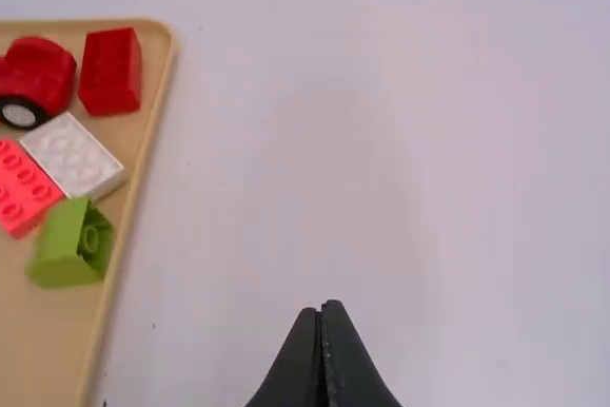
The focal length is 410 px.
[INFO] width across the white block at pixel column 75, row 155: 3.2 centimeters
[INFO] the white block at pixel column 75, row 155 z-depth: 23.0 centimeters
[INFO] front-most of the red block at pixel column 112, row 72, the green block at pixel column 75, row 244: The green block
